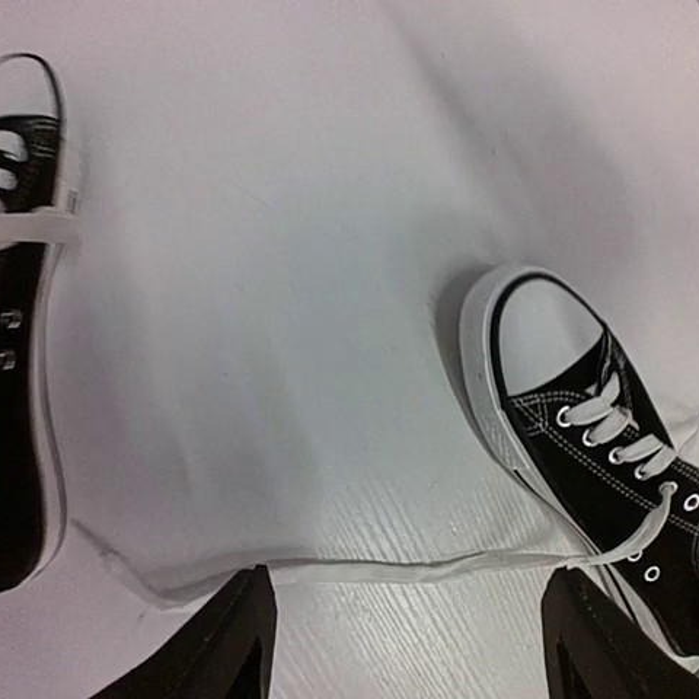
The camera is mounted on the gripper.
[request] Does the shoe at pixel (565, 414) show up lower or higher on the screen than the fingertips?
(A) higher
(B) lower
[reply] A
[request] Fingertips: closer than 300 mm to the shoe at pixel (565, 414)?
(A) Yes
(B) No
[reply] A
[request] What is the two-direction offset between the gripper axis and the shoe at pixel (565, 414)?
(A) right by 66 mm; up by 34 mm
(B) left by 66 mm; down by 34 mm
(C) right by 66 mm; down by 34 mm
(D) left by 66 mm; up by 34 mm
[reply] C
